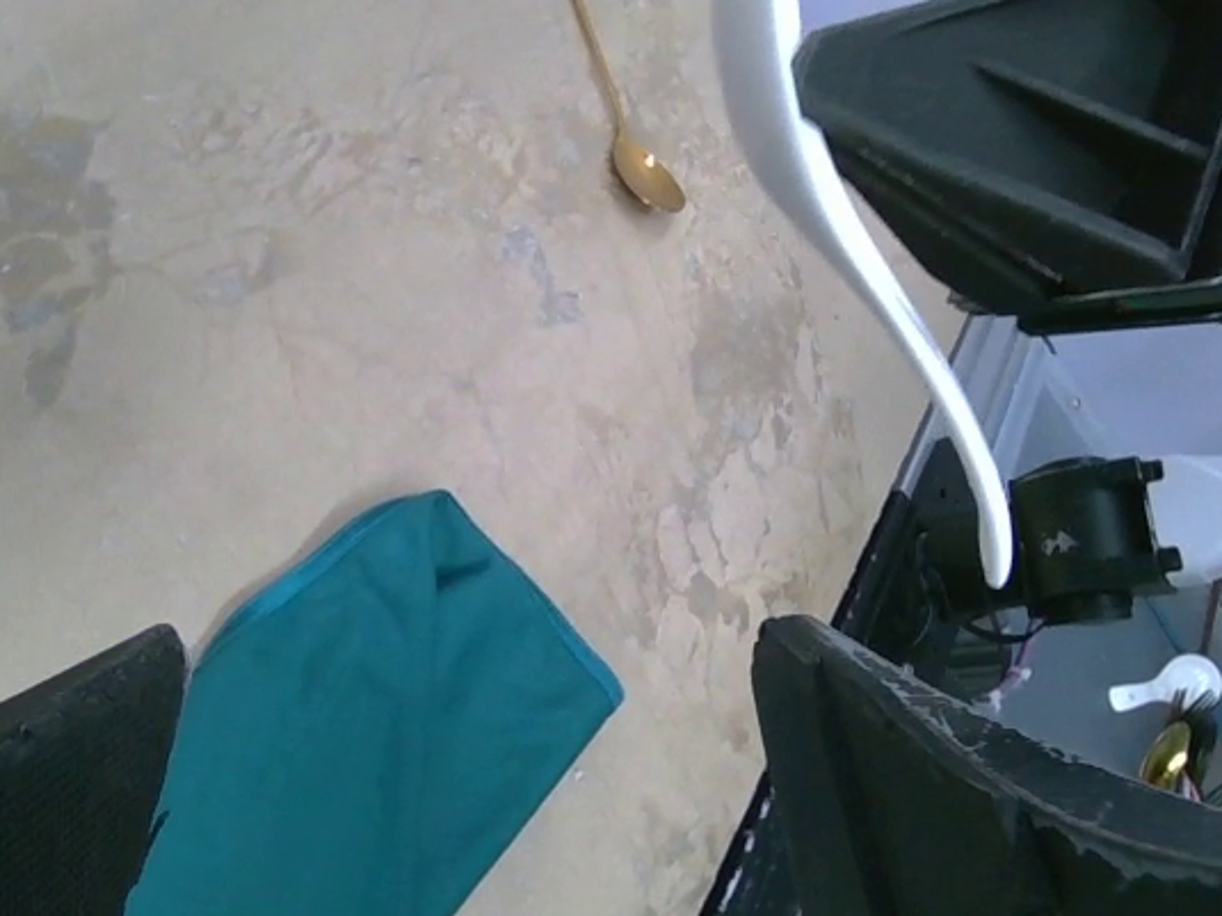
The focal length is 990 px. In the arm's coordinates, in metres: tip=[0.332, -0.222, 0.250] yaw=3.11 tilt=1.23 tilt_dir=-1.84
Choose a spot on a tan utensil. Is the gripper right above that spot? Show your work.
Tan utensil: pixel (642, 172)
Going straight down, the gripper lands at: (116, 724)
Gap right in the picture ~ 0.230 m
Gap up in the picture ~ 0.304 m
Picture right, in the arm's axes = (cos(yaw), sin(yaw)) = (cos(3.11), sin(3.11)) = (-1.000, 0.032)
Picture up, in the arm's axes = (-sin(yaw), cos(yaw)) = (-0.032, -1.000)
Move = gap right * picture right + gap up * picture up = 0.230 * (-1.000, 0.032) + 0.304 * (-0.032, -1.000) = (-0.240, -0.297) m
Target = tip + move = (0.332, -0.222) + (-0.240, -0.297) = (0.092, -0.519) m
Distance to move = sqrt((-0.240)**2 + (-0.297)**2) = 0.382 m
Lined up (within 0.02 m)? 0.382 >= 0.02, so no
